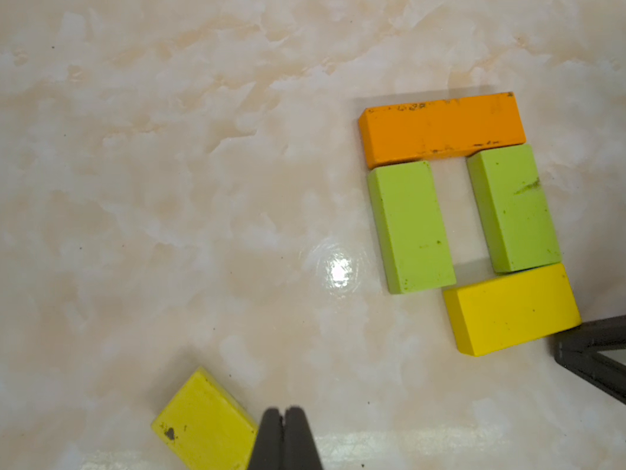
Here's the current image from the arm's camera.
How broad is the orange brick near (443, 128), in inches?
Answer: 1.2 in
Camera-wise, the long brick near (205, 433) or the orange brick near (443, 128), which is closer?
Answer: the long brick
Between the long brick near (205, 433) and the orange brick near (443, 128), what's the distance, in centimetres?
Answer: 17.9 cm
